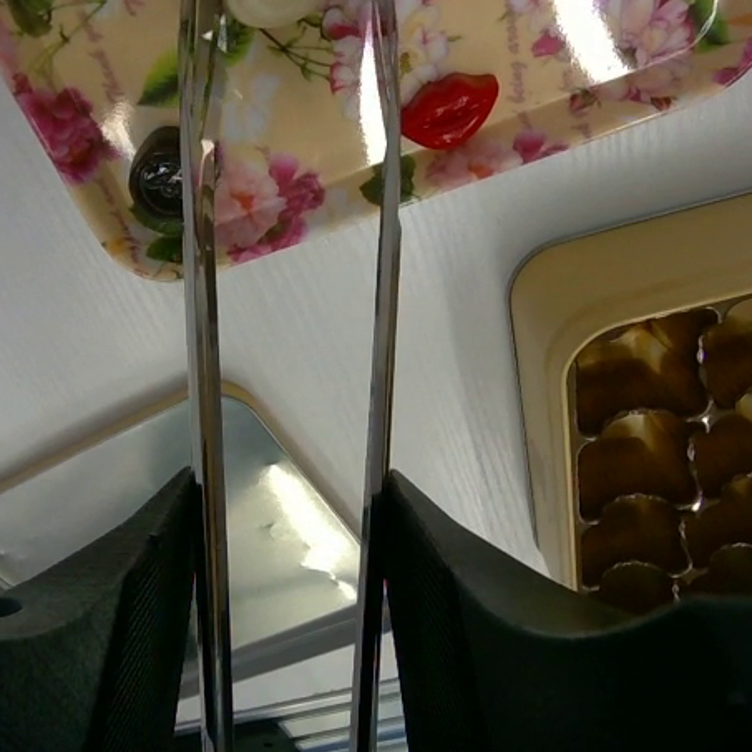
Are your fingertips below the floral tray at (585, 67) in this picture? yes
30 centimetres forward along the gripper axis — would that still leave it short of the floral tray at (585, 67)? no
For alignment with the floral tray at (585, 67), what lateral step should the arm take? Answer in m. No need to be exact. right: 0.09 metres
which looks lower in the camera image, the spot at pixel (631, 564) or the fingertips the spot at pixel (631, 564)
